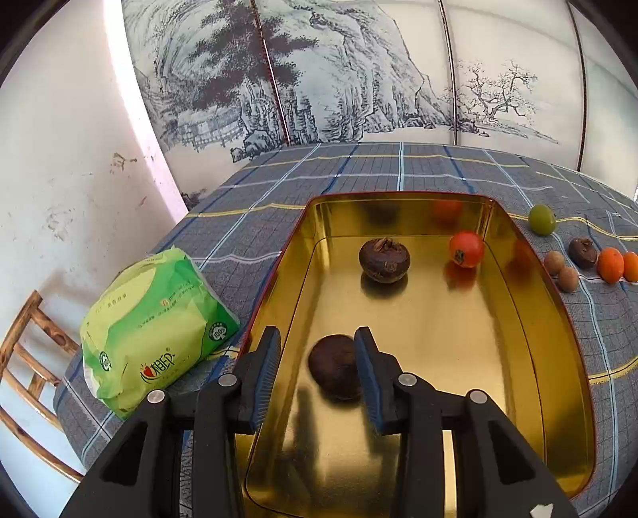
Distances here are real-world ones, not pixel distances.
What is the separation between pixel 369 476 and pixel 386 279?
0.137 meters

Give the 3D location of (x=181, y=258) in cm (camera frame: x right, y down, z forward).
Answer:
(-10.8, -1.0, 17.4)

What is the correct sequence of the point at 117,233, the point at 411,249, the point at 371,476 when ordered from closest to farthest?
the point at 371,476, the point at 411,249, the point at 117,233

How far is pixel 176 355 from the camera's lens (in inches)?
5.38

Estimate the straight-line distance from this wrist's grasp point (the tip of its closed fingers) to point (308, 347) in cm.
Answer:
3.7

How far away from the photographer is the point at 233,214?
346mm

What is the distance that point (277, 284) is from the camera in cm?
15.2

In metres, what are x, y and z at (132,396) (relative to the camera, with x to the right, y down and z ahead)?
(-0.129, 0.088, 0.119)

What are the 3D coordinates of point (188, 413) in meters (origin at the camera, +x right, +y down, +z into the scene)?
(-0.041, 0.045, 0.061)

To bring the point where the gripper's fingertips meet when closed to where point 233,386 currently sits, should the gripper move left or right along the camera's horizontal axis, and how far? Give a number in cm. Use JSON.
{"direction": "left", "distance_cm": 2.7}

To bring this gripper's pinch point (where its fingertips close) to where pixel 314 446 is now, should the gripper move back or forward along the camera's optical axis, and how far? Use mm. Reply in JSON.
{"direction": "back", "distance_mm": 19}

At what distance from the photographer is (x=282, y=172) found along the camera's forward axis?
0.452 metres

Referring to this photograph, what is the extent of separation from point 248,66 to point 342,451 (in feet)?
2.640

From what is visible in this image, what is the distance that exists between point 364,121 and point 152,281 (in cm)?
65.5

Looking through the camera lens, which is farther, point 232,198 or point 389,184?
point 232,198

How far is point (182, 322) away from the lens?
0.467 ft

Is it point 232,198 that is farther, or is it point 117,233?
point 117,233

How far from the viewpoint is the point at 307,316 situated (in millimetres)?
182

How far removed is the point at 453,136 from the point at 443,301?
2.081ft

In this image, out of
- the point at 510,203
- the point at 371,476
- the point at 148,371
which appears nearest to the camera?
the point at 371,476

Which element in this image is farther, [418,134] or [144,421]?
[418,134]

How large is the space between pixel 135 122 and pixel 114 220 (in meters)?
0.389

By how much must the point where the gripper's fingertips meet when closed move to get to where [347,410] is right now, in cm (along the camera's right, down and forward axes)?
(1.8, 4.6, -0.5)

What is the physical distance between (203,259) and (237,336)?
0.142m

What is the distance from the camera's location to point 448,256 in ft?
0.658

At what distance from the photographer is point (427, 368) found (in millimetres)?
134

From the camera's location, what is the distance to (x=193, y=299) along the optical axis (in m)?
0.149
